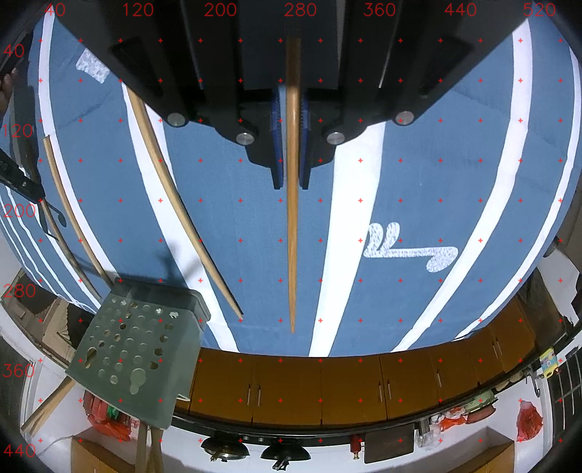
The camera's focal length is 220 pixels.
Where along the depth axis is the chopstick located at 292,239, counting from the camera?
Approximately 15.9 cm.

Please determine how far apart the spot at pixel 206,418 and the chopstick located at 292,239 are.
Approximately 133.7 cm.

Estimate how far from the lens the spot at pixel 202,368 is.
Approximately 113.0 cm.

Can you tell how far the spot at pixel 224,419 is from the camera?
Approximately 87.9 cm.

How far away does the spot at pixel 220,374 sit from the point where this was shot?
Approximately 111.2 cm.

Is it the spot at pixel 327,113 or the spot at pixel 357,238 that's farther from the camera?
The spot at pixel 357,238.

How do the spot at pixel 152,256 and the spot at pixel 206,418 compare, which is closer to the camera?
The spot at pixel 152,256.

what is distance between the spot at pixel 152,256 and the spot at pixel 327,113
Approximately 19.1 cm.

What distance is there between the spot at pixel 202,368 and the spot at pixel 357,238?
Approximately 140.7 cm.

